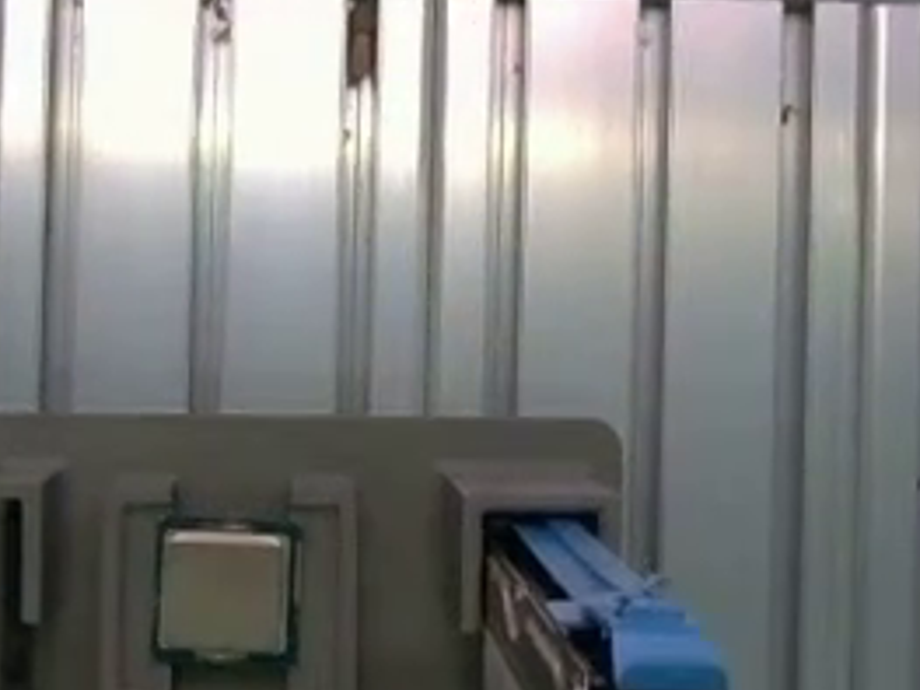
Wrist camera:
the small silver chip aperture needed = 3 cm
